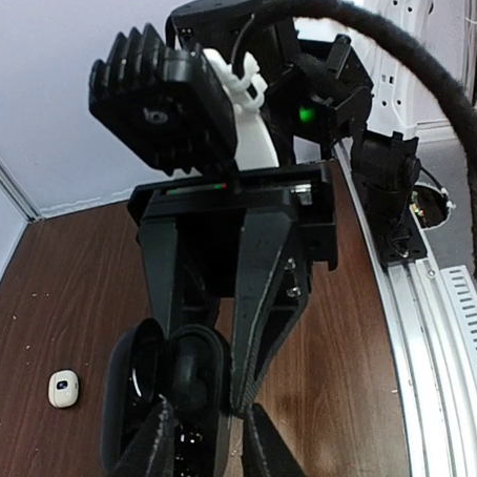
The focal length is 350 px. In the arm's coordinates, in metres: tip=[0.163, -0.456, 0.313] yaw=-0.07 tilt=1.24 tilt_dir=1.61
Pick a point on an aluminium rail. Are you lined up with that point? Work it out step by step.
Aluminium rail: at (427, 319)
Going straight down, the gripper lands at: (222, 430)
Error right in the picture ≈ 0.182 m
Error up in the picture ≈ 0.159 m
Picture right, in the arm's axes = (cos(yaw), sin(yaw)) = (cos(-0.07), sin(-0.07)) = (0.998, -0.070)
Picture up, in the arm's axes = (-sin(yaw), cos(yaw)) = (0.070, 0.998)
Move = error right × picture right + error up × picture up = 0.182 × (0.998, -0.070) + 0.159 × (0.070, 0.998) = (0.193, 0.146) m
New position = tip + move = (0.163, -0.456) + (0.193, 0.146) = (0.356, -0.310) m
Length of the move = √(0.193² + 0.146²) = 0.242 m
Lined up (within 0.02 m)? 0.242 ≥ 0.02, so no
